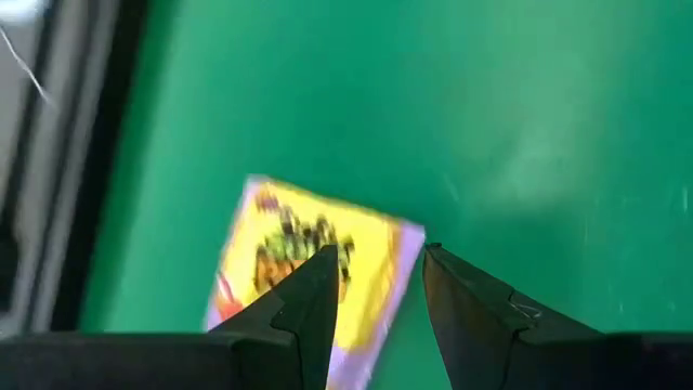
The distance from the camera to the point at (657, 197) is 0.131m.
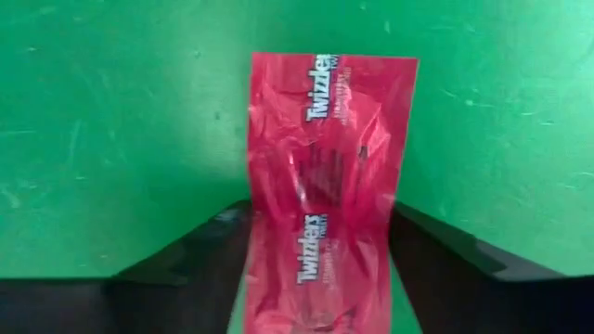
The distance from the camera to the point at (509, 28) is 0.096m.
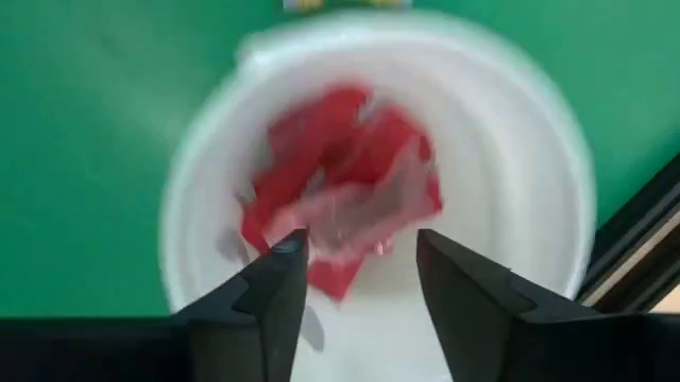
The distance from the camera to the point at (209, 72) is 0.198m.
